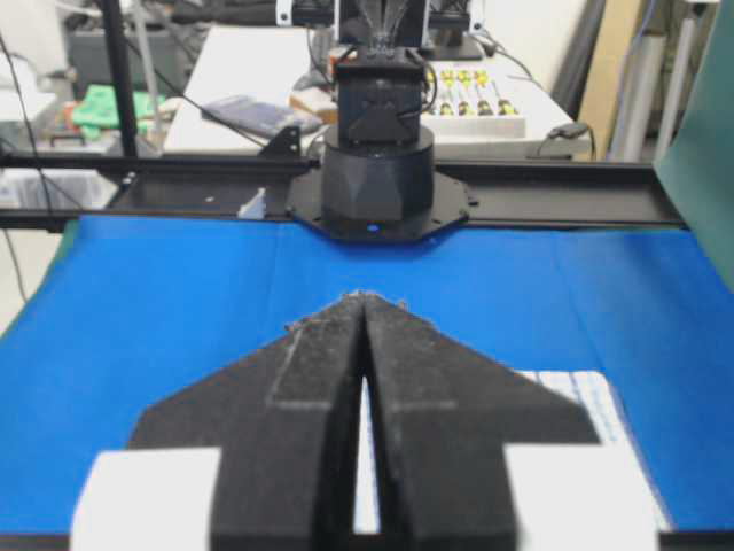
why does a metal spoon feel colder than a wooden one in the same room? metal conducts heat away from your hand faster than wood does, so it feels colder even at the same temperature.
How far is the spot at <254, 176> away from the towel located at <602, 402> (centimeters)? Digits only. 54.5
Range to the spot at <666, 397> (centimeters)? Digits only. 56.3
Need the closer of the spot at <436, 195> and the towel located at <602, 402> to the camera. towel located at <602, 402>
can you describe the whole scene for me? a dark gripper with white parts reaches over a blue-covered table where a white striped cloth is lying. a black robot base is mounted on a dark rail at the far side of the table. behind it there's a cluttered workspace with a white table and a set of yellow and black handled tools.
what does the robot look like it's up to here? it seems to be working with a striped cloth laid out on a blue surface, maybe to fold or move it.
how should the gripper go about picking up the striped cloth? pinch it gently by an edge or corner and lift slowly so it doesn't bunch up.
